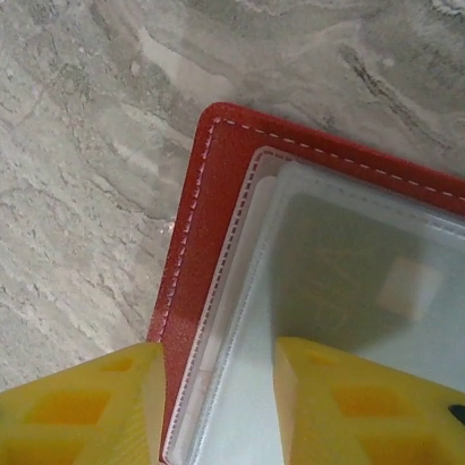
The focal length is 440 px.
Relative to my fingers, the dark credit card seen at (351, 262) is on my right.
